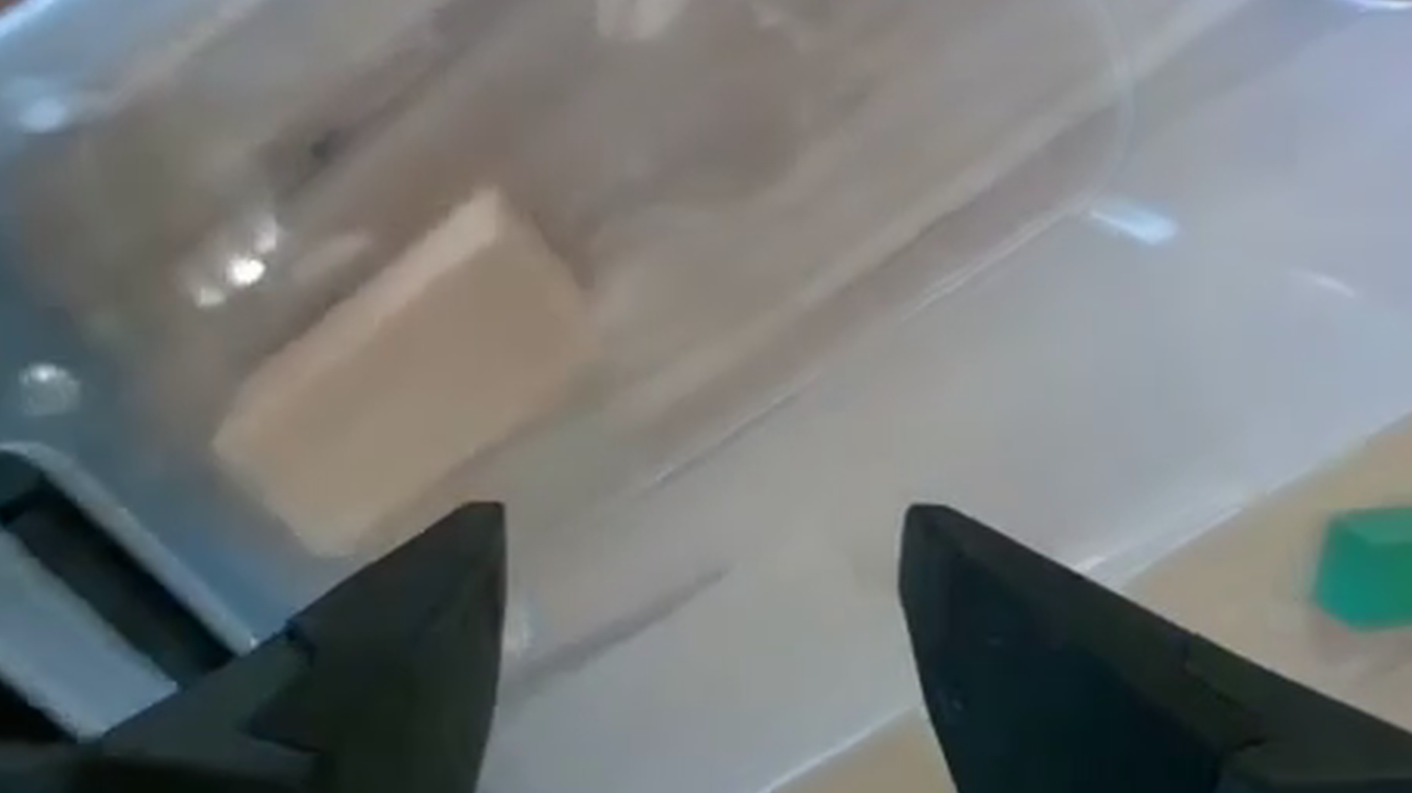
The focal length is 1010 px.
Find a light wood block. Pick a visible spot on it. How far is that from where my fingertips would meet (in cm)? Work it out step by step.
Where the fingertips would meet: pixel (721, 556), depth: about 11.0 cm
Light wood block: pixel (400, 370), depth: about 16.5 cm
Forward = object depth - fingertip depth = 16.5 - 11.0 = 5.5 cm
Right of the fingertips: about -4.8 cm
Down from the fingertips: about -2.1 cm
Distance = sqrt(forward^2 + right^2 + down^2) = sqrt(5.5^2 + (-4.8)^2 + (-2.1)^2) = 7.6 cm
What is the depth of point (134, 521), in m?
0.157
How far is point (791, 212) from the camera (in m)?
0.197
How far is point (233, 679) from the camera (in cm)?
6.7
